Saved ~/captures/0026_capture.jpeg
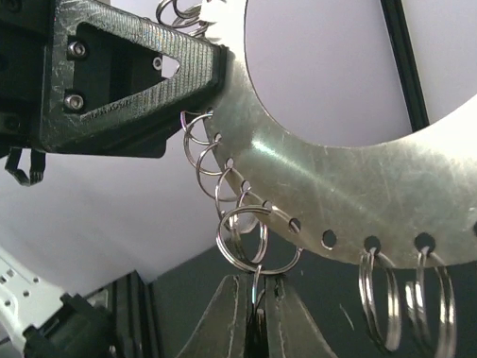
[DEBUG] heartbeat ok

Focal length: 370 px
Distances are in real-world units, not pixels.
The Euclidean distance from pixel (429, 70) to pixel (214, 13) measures seventy-nine centimetres.
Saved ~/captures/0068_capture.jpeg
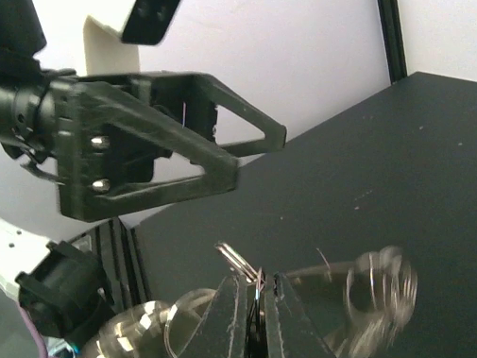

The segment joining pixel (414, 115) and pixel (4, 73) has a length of sixty-six centimetres.
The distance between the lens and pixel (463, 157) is fifty-four centimetres.
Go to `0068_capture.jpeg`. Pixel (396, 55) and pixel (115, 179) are eighty-four centimetres apart.
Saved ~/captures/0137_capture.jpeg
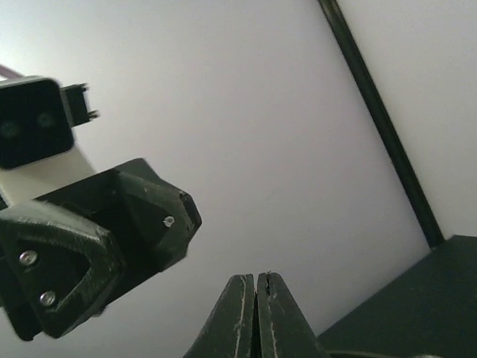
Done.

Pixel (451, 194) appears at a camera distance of eighty centimetres.
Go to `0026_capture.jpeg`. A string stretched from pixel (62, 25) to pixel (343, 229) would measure thirteen centimetres.
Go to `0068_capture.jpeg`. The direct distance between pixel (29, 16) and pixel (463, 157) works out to fifty-seven centimetres.
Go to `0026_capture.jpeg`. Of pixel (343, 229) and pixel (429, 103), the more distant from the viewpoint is pixel (429, 103).
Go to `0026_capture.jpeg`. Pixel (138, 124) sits fourteen centimetres from the camera.
